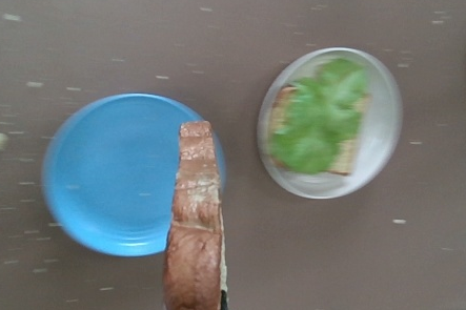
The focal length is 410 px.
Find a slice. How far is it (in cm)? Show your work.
Position in the image: (195, 269)
Endpoints: (164, 263), (224, 263)
Size in the image = 224 − 164 = 60 px
Physical size ≈ 2.0 cm
Depth = focal length × physical size ÷ size in the image = 410 × 2.0 ÷ 60 = 13.7 cm
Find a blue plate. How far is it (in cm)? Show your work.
Position in the image: (110, 160)
Endpoints: (91, 248), (135, 93)
Size in the image = √((135 − 91)² + (248 − 93)²) = 161 px
Physical size ≈ 18.9 cm
Depth = focal length × physical size ÷ size in the image = 410 × 18.9 ÷ 161 = 48.1 cm
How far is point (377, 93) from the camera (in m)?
0.55
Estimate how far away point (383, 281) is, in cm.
65.5
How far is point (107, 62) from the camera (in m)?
0.45
